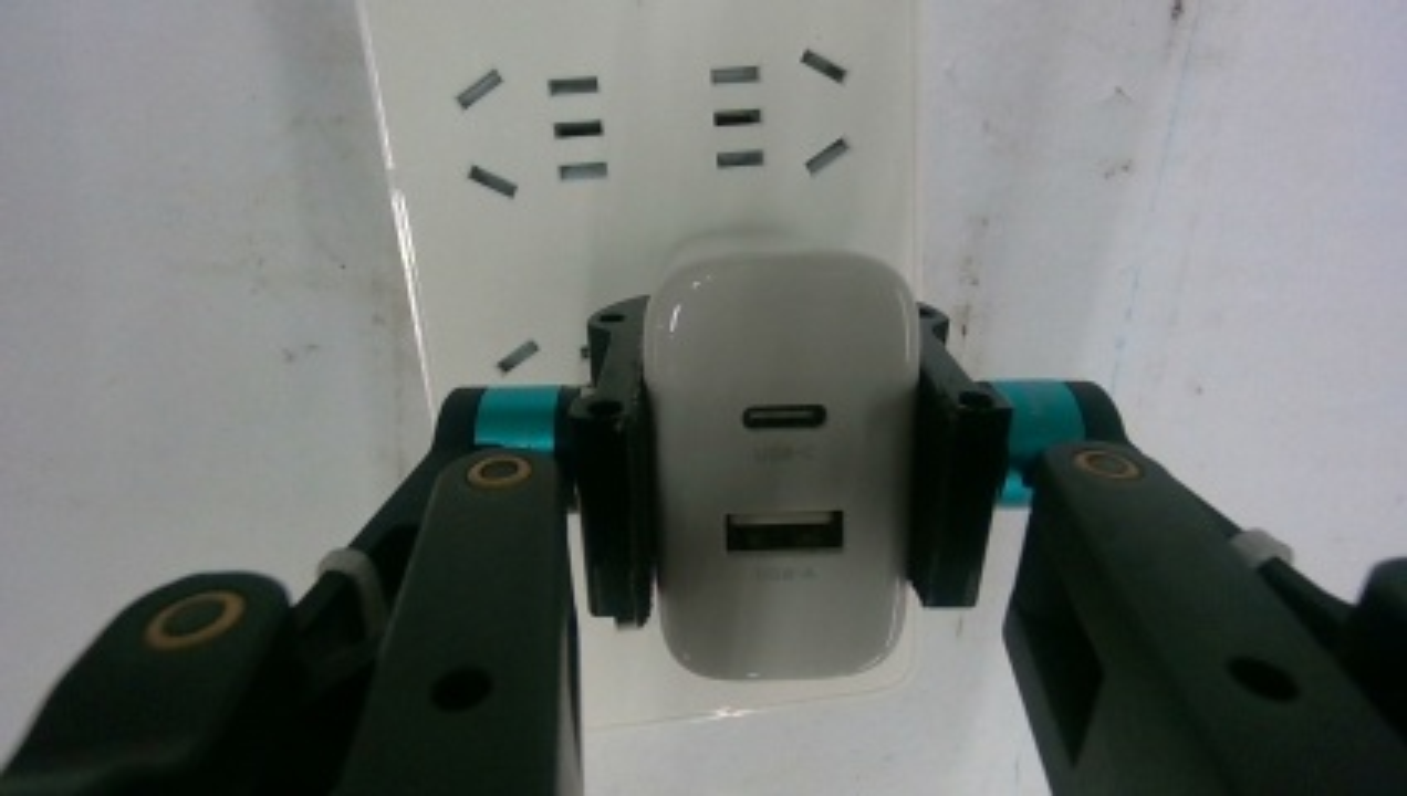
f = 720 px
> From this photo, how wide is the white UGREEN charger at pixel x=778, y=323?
30 millimeters
